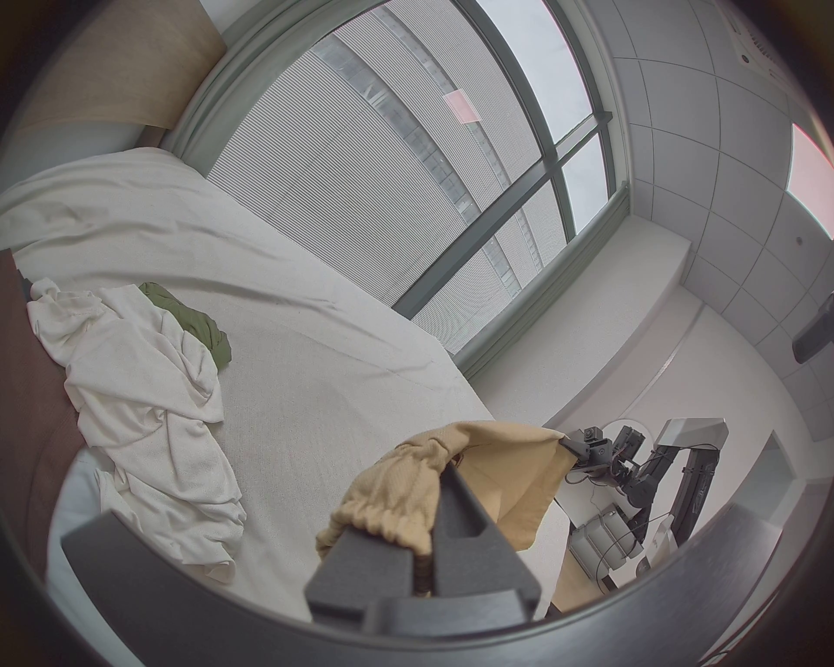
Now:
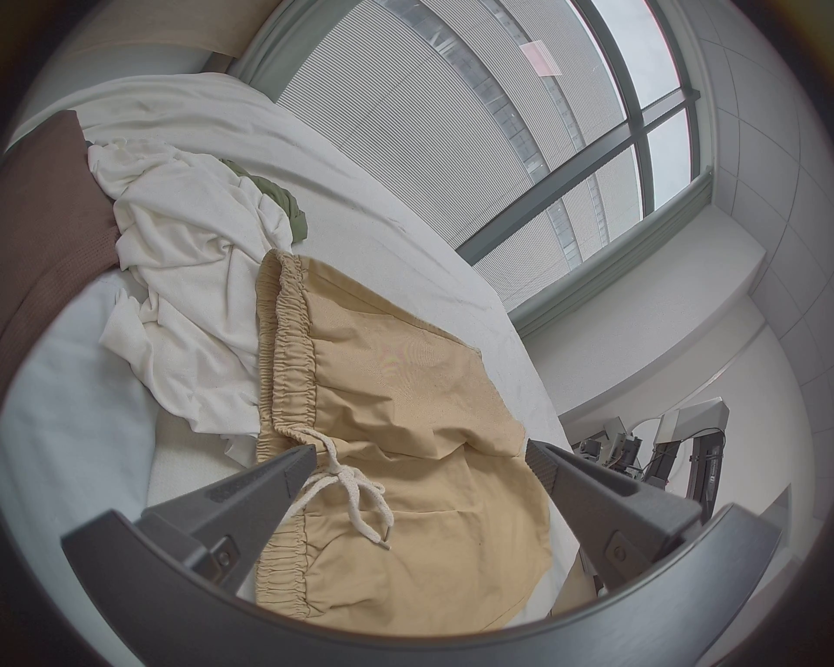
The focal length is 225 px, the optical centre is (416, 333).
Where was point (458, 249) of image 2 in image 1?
[397, 303]
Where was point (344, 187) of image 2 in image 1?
[270, 279]
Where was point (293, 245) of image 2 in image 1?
[220, 373]
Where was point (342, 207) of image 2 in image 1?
[267, 306]
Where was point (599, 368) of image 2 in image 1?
[549, 390]
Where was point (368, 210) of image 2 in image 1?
[295, 299]
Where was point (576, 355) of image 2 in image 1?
[526, 383]
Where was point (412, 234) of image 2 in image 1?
[342, 309]
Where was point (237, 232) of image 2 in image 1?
[167, 397]
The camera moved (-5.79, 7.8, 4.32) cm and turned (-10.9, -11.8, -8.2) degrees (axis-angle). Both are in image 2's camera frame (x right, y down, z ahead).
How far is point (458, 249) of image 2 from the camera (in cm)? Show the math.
Same point in image 1: (397, 303)
Lens distortion: small
Without the rotation = (397, 303) rotated by (10.9, 11.8, 8.2) degrees = (452, 258)
Parallax in y = 258 - 249 = 9 px, too small to triangulate
Depth ≈ 143.9 cm
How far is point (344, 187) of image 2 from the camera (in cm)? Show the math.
Same point in image 1: (270, 279)
Lens distortion: too large to triangulate
Depth ≈ 48.0 cm
